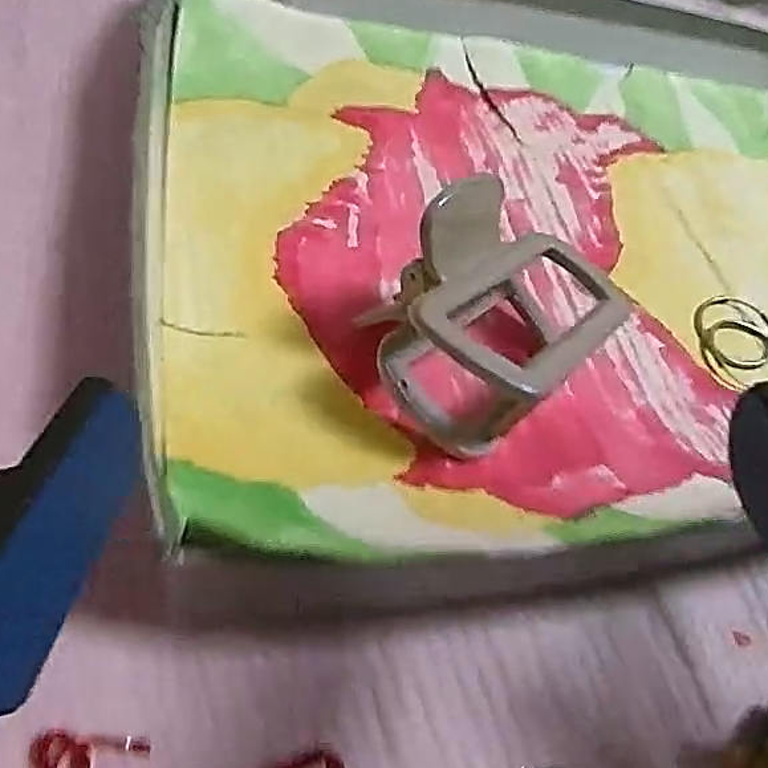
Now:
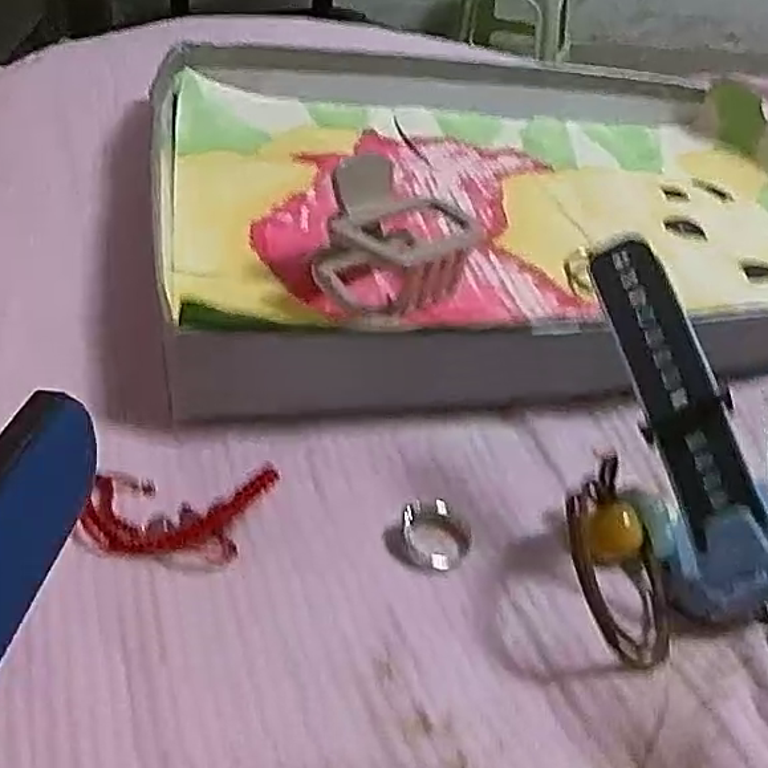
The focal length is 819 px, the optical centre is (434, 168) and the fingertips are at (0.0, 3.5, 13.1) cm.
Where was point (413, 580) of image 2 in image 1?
out of view
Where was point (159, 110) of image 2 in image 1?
[153, 34]
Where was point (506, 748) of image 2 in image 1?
out of view
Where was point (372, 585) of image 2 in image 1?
out of view
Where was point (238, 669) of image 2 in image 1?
out of view
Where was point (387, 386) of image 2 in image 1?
[480, 579]
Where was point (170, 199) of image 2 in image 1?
[161, 190]
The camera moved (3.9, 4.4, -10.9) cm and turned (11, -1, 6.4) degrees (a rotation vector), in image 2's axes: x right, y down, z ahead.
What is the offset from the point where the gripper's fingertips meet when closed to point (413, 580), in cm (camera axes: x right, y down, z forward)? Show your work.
In image 1: out of view, so can't triangulate
Depth by eye ≈ 19.0 cm
Right of the camera ≈ -0.5 cm
Down from the camera ≈ 10.5 cm
Offset = (right, down, depth) - fingertips = (-0.5, 10.5, 19.0) - (0.0, 3.5, 13.1) = (-0.5, 7.0, 5.9) cm
Between the fingers? no
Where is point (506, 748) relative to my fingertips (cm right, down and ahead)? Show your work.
In image 1: out of view, so can't triangulate
Depth by eye ≈ 14.2 cm
Right of the camera ≈ 1.5 cm
Down from the camera ≈ 12.4 cm
Offset = (right, down, depth) - fingertips = (1.5, 12.4, 14.2) - (0.0, 3.5, 13.1) = (1.5, 8.9, 1.1) cm
Between the fingers? no
